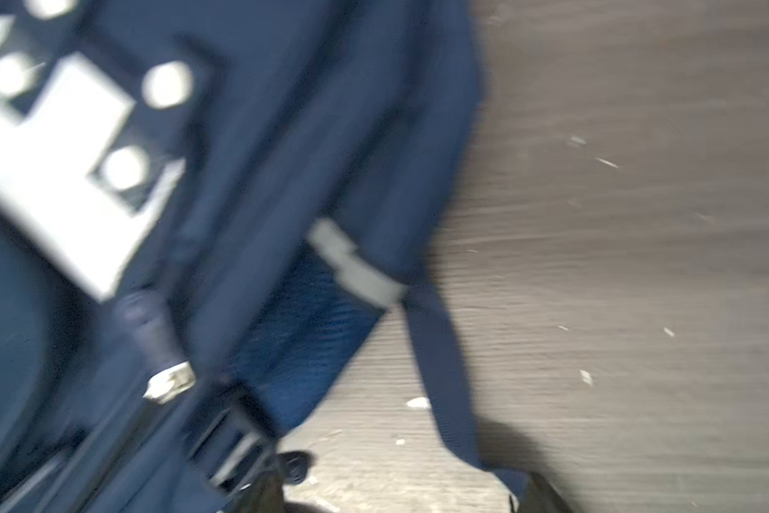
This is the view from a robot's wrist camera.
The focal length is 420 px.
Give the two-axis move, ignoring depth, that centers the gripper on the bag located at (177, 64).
Left: 7.8 cm; up: 7.6 cm.
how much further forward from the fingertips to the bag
Approximately 9.7 cm.
